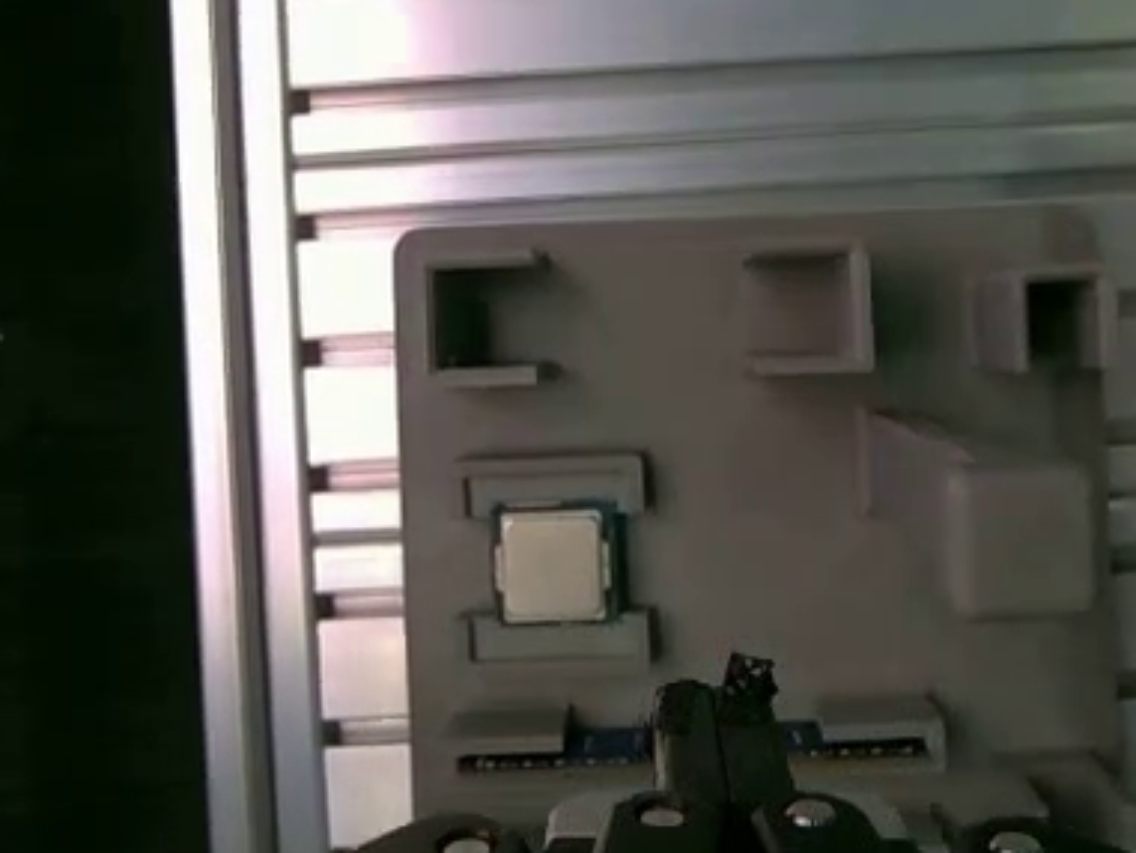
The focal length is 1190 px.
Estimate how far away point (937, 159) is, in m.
0.378
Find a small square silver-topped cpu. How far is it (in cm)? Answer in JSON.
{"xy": [556, 550], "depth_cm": 35.4}
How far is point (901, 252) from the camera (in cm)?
37.1
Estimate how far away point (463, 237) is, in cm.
37.4
